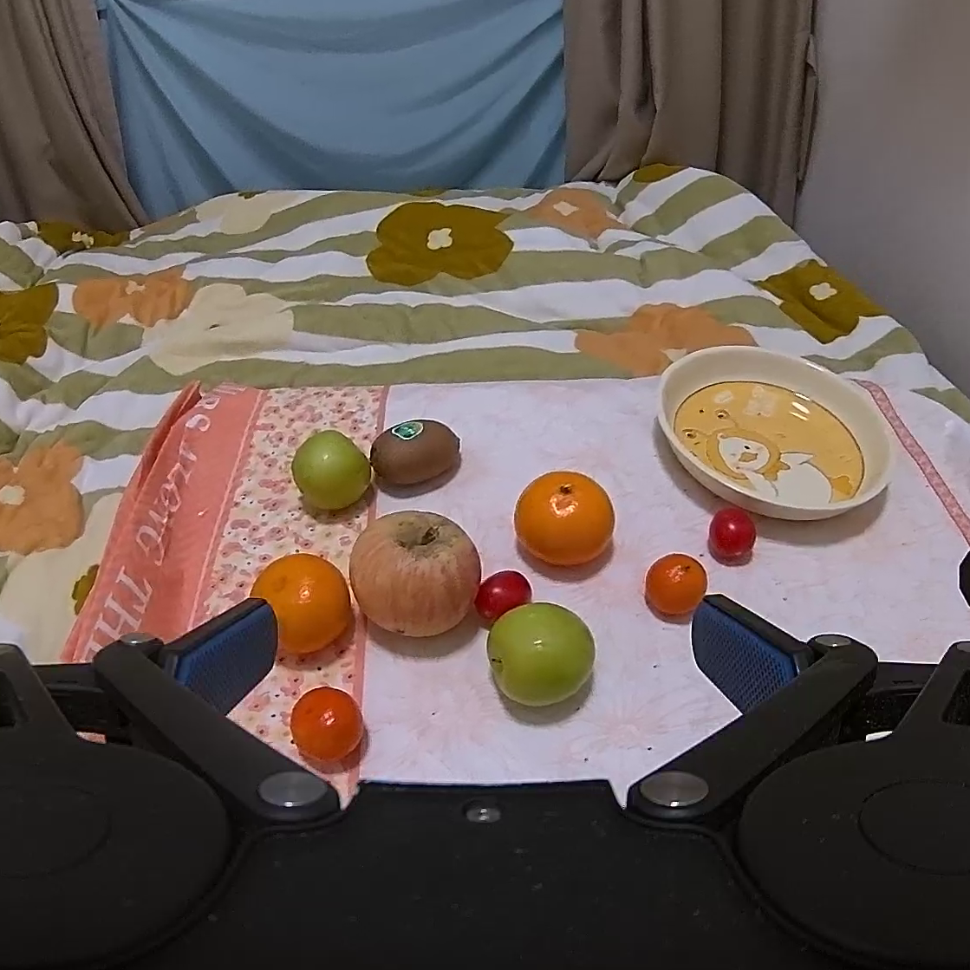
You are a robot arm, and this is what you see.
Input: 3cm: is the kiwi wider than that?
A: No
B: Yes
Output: B
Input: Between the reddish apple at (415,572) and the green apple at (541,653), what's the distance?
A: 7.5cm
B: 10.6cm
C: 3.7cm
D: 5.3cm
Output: A
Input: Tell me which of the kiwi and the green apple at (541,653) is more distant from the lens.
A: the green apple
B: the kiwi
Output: B
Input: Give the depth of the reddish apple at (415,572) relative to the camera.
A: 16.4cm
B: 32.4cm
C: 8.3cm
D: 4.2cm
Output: B
